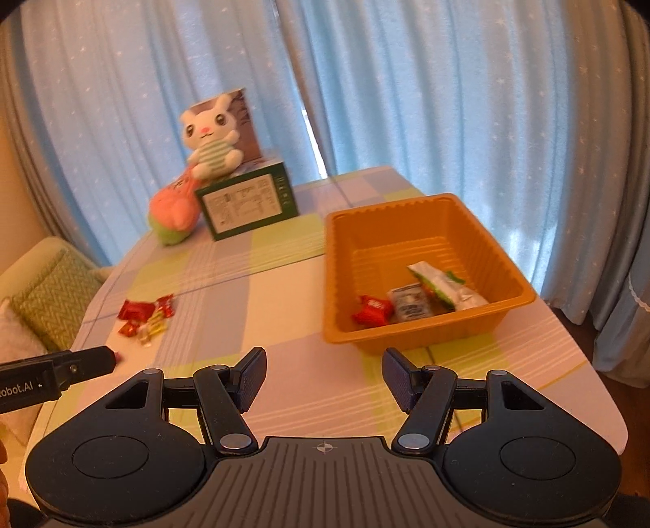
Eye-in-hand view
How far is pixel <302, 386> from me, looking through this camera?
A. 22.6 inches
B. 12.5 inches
B.
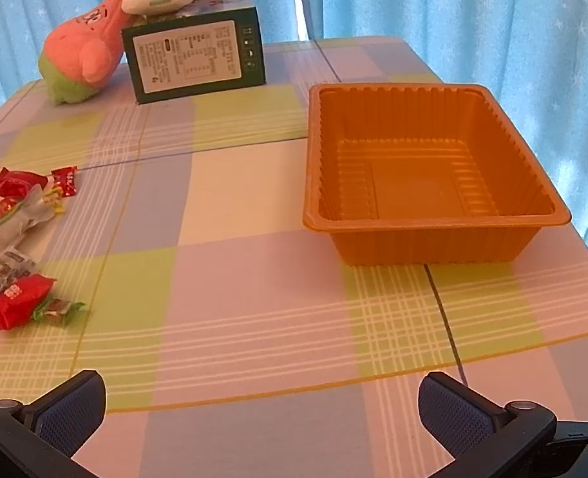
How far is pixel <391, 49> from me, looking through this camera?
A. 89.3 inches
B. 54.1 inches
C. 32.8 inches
C.
